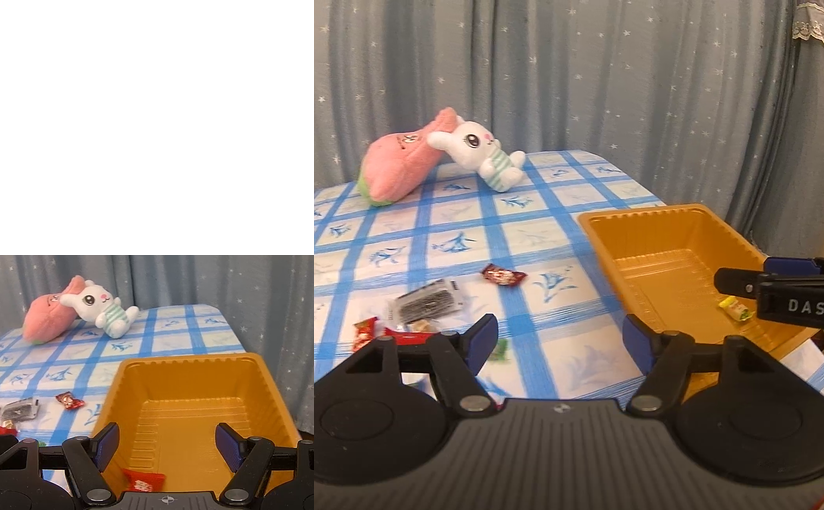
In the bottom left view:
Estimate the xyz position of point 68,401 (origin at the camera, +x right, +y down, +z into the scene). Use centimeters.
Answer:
(-14.7, 3.2, 37.3)

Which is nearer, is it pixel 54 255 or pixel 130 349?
pixel 130 349

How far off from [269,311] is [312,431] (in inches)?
29.19

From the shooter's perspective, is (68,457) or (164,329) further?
(164,329)

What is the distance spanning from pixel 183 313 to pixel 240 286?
0.253 m

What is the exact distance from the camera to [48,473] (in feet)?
0.847

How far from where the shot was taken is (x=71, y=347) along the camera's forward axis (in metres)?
0.571

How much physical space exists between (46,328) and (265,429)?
0.557m

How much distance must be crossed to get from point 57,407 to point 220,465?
0.919 feet

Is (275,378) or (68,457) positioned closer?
(68,457)

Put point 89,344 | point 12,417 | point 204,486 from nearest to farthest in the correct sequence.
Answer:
point 204,486 < point 12,417 < point 89,344

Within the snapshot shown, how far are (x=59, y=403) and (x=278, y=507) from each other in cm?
39.5

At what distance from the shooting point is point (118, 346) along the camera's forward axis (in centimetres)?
54.0

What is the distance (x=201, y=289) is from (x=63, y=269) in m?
0.517

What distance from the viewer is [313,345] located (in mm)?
868

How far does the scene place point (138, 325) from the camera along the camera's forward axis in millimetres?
636

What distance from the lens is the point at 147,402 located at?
1.205 ft

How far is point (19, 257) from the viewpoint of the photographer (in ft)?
2.229

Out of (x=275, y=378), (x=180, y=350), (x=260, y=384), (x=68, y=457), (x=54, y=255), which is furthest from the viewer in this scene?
(x=275, y=378)

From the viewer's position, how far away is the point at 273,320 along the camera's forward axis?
0.812 metres

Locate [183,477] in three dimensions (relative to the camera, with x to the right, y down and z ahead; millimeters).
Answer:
(29, 109, 253)

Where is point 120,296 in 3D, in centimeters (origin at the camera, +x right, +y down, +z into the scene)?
(-12.5, -28.8, 75.8)

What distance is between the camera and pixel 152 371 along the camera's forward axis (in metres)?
0.351
